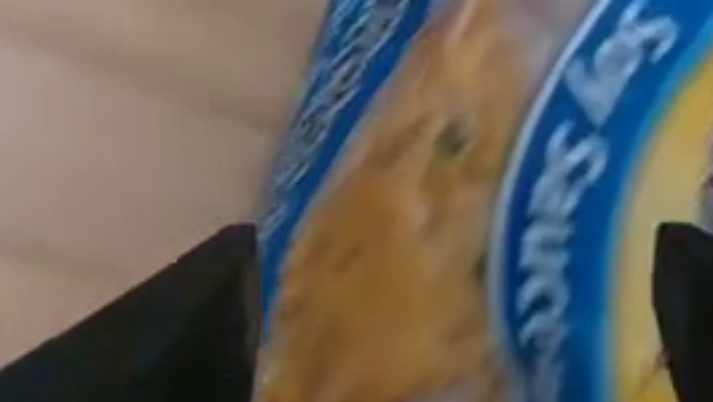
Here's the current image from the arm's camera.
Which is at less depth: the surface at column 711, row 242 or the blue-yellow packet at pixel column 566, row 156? the surface at column 711, row 242
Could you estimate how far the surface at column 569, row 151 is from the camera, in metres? 0.13 m
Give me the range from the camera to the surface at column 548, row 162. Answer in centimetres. 13 cm
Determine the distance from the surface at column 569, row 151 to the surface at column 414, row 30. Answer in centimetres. 4 cm
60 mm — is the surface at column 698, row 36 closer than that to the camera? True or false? false
